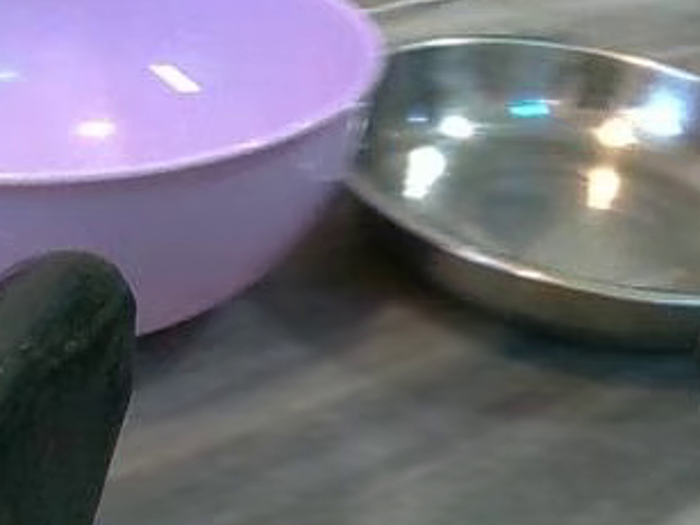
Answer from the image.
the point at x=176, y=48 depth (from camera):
247 millimetres
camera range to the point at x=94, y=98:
245 millimetres
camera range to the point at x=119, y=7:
249 millimetres
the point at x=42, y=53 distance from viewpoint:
243 millimetres
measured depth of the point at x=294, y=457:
185 millimetres
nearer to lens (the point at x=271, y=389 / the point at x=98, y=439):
the point at x=98, y=439
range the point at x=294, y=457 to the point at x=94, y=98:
116 millimetres
